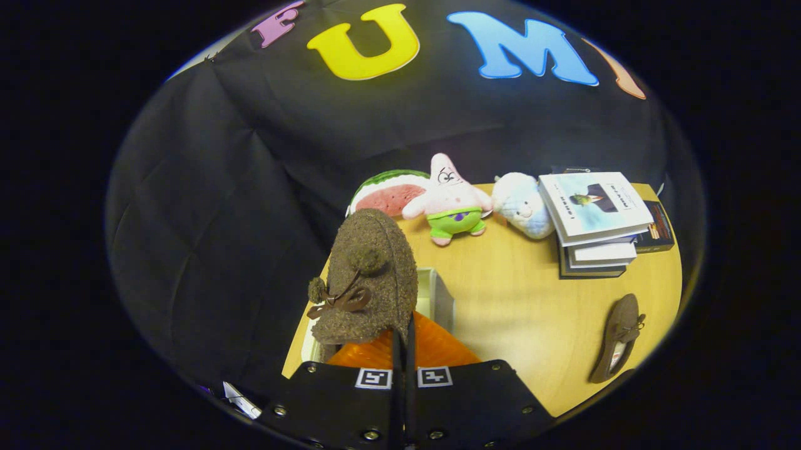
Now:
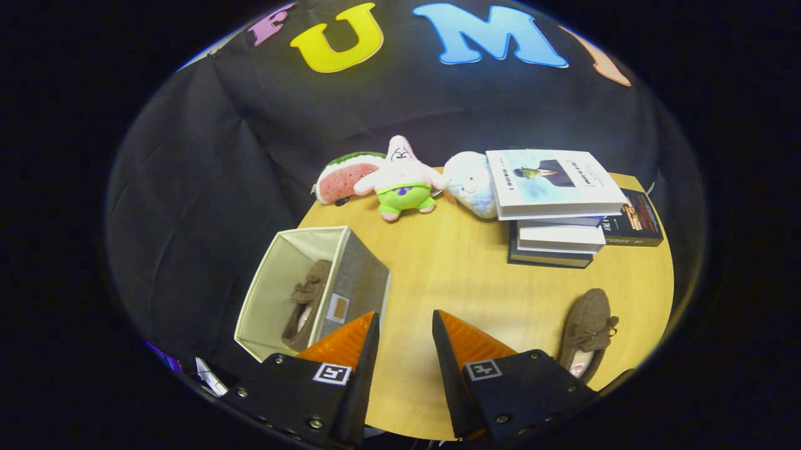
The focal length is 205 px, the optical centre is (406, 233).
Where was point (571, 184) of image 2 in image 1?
[614, 208]
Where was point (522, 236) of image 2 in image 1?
[577, 257]
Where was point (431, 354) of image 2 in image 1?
hidden
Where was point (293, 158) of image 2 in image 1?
[314, 174]
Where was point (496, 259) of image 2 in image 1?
[549, 277]
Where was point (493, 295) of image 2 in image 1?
[551, 309]
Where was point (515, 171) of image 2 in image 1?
[571, 198]
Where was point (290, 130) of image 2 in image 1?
[311, 145]
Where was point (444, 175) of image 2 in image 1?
[493, 197]
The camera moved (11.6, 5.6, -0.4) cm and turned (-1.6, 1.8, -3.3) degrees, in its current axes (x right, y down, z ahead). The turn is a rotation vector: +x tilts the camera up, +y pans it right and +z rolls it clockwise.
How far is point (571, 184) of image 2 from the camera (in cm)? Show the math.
Same point in image 1: (614, 208)
Lens distortion: too large to triangulate
Estimated depth ≈ 25.6 cm
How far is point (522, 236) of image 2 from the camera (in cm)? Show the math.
Same point in image 1: (577, 257)
Lens distortion: too large to triangulate
Estimated depth ≈ 30.2 cm
